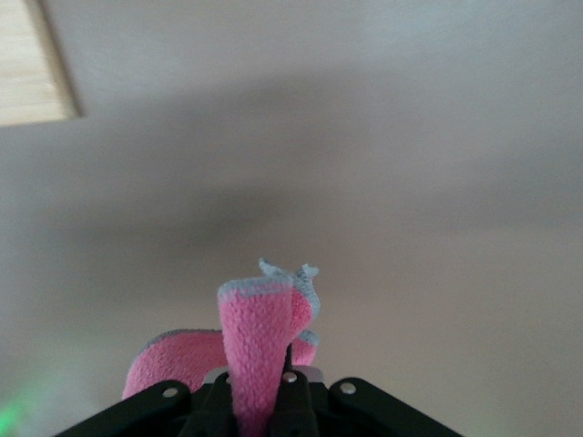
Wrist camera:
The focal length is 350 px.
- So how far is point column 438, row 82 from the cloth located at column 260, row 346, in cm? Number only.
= 30.7
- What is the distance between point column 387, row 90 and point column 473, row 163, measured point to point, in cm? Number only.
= 11.2
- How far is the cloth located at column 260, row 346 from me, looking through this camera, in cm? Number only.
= 10.3
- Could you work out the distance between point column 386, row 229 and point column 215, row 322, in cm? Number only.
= 27.1
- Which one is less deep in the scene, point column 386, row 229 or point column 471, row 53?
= point column 471, row 53
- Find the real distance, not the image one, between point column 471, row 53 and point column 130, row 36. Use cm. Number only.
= 32.4
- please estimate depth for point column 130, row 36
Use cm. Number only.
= 34.9
